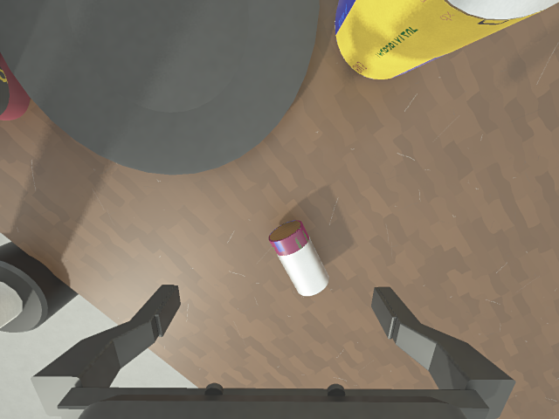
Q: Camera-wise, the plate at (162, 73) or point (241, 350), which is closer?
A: plate at (162, 73)
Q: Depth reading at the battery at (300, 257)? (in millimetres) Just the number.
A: 194
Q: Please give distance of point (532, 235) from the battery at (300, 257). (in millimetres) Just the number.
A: 225
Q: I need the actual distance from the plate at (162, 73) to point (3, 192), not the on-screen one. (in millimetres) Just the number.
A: 188
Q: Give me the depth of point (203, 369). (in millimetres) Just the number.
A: 284
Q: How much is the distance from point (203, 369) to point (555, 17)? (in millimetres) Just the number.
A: 456
